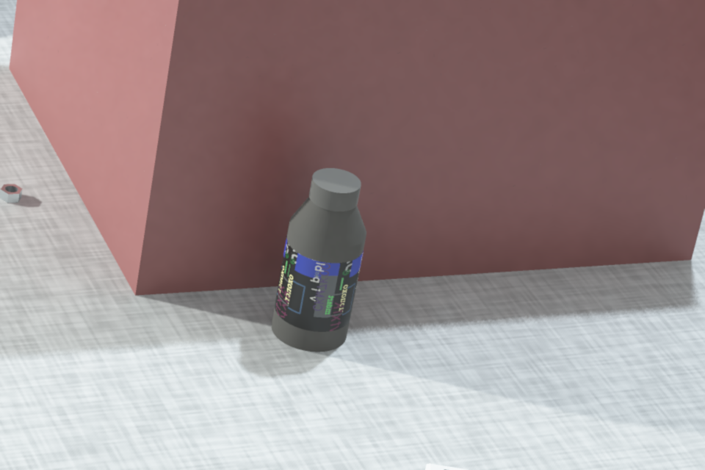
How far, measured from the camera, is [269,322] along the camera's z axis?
5.780ft

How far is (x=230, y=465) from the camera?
5.318 ft

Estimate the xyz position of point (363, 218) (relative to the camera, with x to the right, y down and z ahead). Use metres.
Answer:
(0.007, -0.011, 1.796)

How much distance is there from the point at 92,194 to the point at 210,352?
16.9cm

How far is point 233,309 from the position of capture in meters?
1.767

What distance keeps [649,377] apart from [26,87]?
492 millimetres

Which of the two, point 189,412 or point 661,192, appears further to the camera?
point 661,192

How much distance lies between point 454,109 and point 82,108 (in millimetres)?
250

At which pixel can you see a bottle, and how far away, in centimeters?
(321, 264), 170.8 centimeters

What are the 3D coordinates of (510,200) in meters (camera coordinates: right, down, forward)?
(0.103, -0.023, 1.832)

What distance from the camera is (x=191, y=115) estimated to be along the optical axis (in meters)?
1.706

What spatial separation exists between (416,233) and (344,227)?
12.4 centimetres

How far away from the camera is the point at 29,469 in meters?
1.586

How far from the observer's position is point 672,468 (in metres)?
1.694

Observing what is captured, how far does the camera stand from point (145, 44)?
1.719m

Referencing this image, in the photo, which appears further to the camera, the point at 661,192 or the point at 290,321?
the point at 661,192

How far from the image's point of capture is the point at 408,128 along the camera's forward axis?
1771 millimetres
